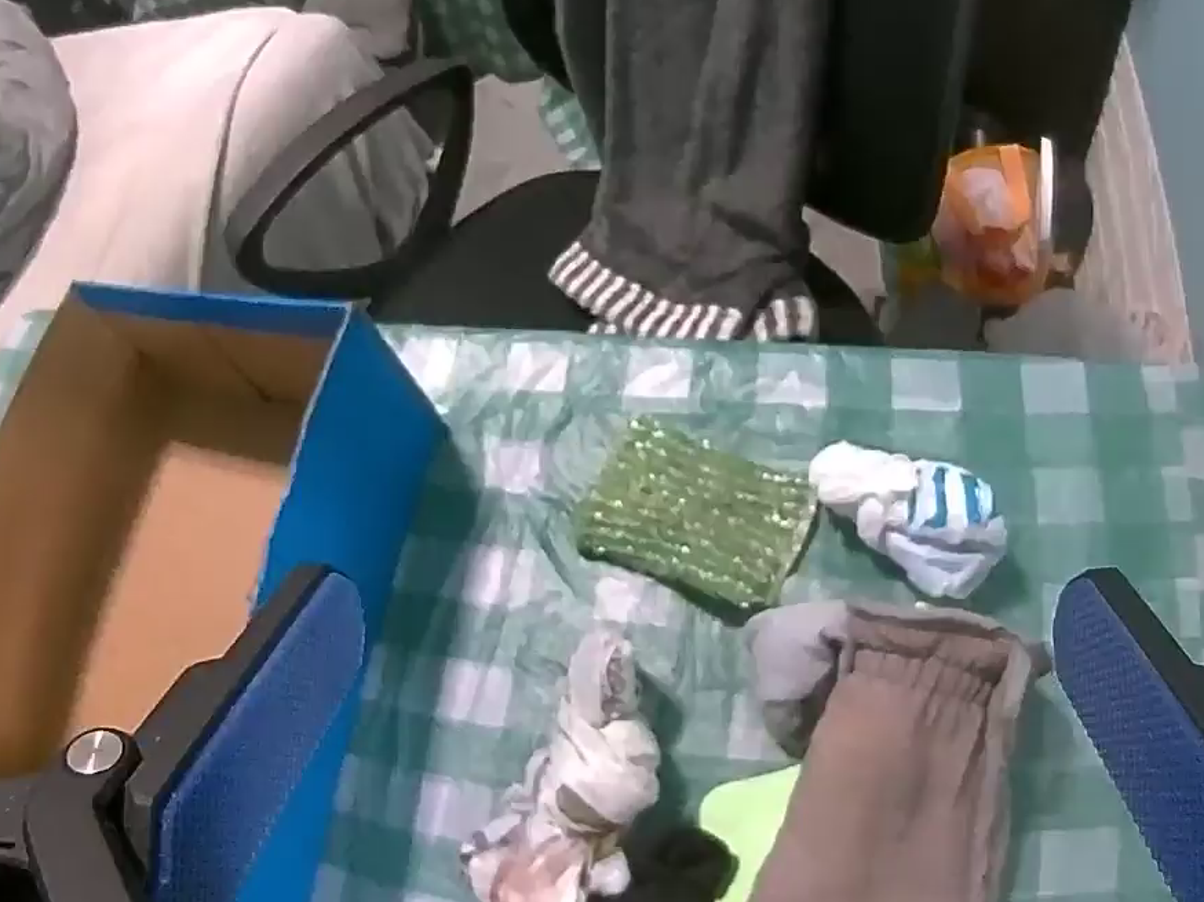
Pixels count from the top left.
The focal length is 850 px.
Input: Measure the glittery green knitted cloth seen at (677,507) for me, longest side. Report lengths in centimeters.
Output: close to 10.4 centimeters
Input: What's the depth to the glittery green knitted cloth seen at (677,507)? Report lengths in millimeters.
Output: Its depth is about 396 millimeters.
